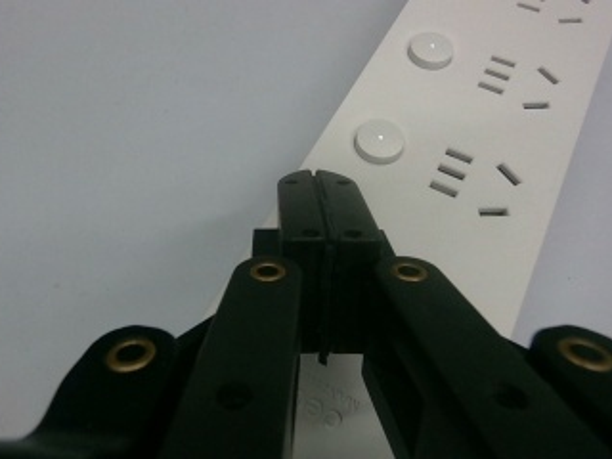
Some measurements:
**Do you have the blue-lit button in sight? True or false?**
false

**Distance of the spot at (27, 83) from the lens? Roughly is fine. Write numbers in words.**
eighteen centimetres

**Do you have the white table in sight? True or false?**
true

